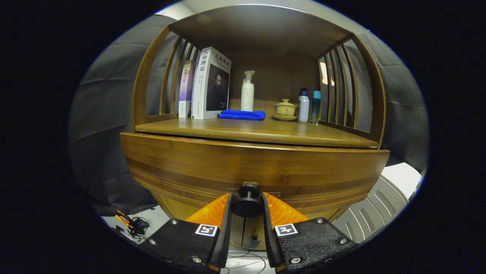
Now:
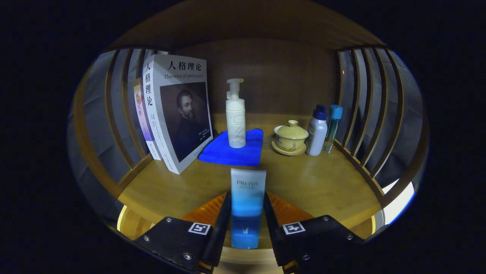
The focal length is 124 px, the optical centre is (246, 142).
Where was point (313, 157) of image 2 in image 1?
[302, 123]
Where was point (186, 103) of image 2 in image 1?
[219, 79]
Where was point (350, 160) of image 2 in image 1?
[333, 126]
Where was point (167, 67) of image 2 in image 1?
[215, 56]
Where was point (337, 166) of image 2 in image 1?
[322, 126]
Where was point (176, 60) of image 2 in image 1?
[219, 54]
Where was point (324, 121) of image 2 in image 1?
[307, 97]
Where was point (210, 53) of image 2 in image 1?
[233, 58]
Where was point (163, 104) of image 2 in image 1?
[209, 73]
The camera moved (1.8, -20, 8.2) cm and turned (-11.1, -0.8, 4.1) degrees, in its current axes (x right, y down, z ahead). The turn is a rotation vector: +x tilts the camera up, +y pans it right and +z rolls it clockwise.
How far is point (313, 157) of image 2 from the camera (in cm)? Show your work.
Match in image 1: (302, 123)
Lens distortion: too large to triangulate
Depth: about 27.2 cm
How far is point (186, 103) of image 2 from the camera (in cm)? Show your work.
Match in image 1: (219, 79)
Lens distortion: too large to triangulate
Depth: about 22.3 cm
